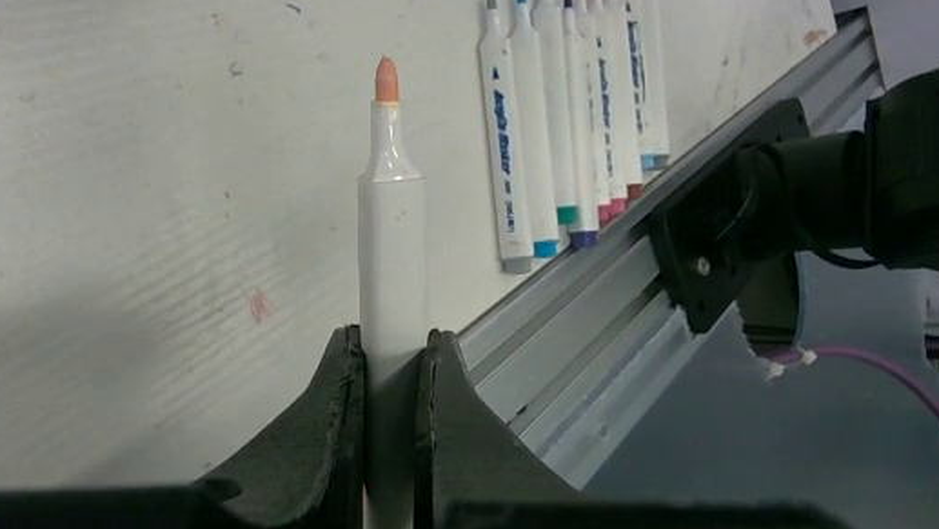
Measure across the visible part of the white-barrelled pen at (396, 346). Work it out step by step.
True size ≈ 1.0 cm
Opposite edges: (364, 347), (422, 346)
Apparent size = √((422 − 364)² + (347 − 346)²) = 58 px
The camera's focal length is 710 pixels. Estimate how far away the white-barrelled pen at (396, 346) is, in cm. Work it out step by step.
Distance from the camera = focal length × true size ÷ apparent size = 710 × 1.0 ÷ 58 = 12.2 cm
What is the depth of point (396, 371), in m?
0.126
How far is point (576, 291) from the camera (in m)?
0.310
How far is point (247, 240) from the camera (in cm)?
21.1
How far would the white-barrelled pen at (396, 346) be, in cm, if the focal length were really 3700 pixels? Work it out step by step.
Distance from the camera = focal length × true size ÷ apparent size = 3700 × 1.0 ÷ 58 = 63.8 cm
